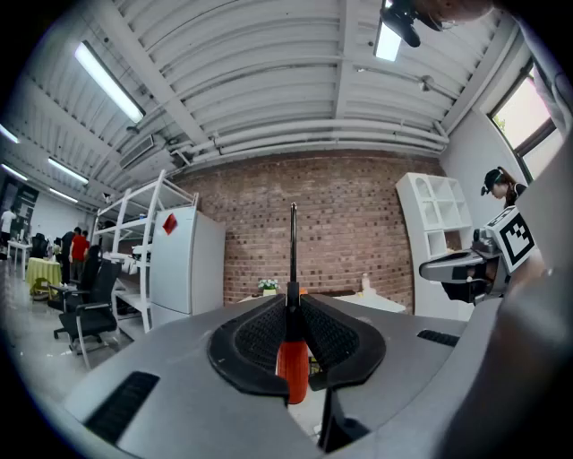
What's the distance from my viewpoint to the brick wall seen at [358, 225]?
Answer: about 139.8 cm
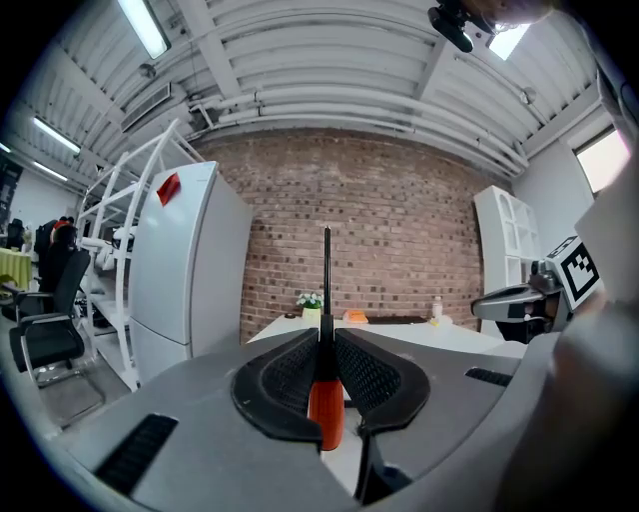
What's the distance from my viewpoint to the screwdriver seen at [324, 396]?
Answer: about 9.1 cm
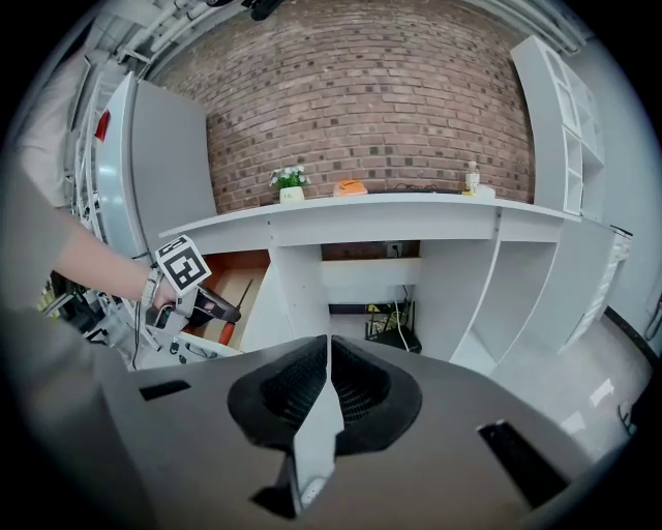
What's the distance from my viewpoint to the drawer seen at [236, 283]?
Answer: about 47.1 cm
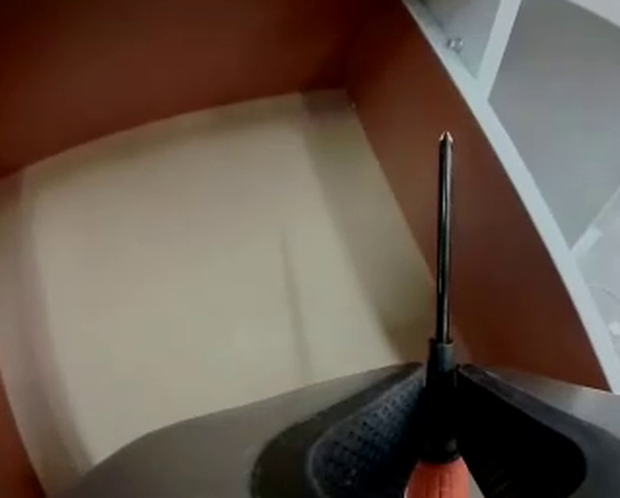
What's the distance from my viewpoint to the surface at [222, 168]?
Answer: about 18.4 cm
